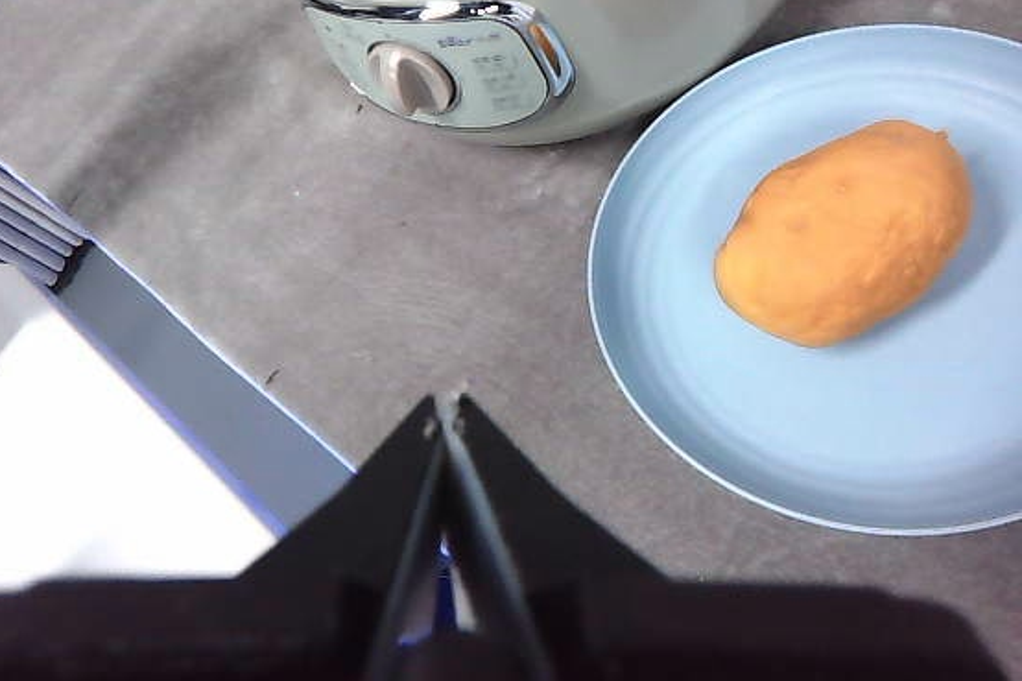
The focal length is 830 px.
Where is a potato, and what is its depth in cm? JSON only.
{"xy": [847, 231], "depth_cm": 27.3}
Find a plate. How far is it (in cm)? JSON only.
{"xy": [888, 429], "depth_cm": 28.9}
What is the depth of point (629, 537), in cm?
31.3
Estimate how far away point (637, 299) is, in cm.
34.4
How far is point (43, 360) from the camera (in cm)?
48.3
